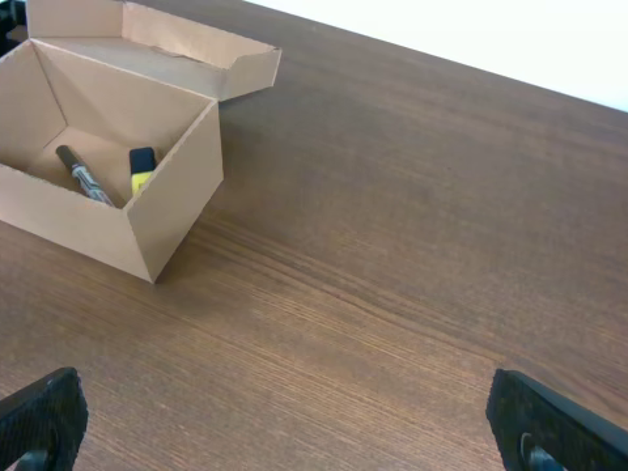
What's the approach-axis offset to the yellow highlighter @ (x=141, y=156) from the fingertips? 35 centimetres
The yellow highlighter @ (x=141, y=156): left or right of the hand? left
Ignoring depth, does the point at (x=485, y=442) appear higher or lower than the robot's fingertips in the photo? lower
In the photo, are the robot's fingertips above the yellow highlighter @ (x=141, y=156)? no
